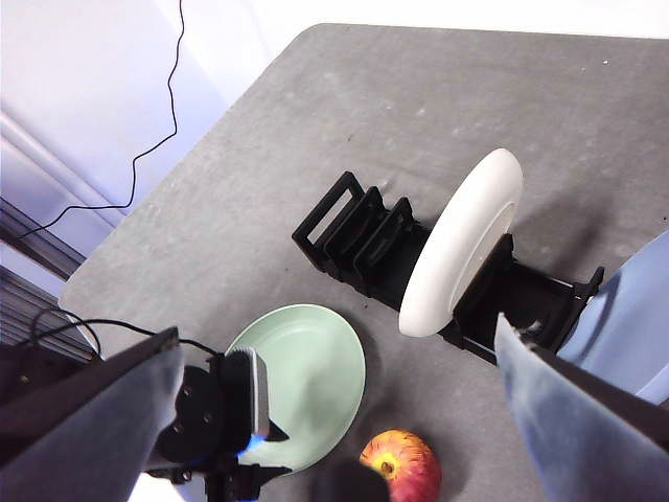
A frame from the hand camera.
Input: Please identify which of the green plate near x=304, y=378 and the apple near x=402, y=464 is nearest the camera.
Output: the apple
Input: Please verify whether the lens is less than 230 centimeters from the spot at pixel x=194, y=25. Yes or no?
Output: yes
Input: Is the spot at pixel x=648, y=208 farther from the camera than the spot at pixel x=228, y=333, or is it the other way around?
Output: the spot at pixel x=228, y=333
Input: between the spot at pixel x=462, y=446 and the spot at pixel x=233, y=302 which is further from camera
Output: the spot at pixel x=233, y=302
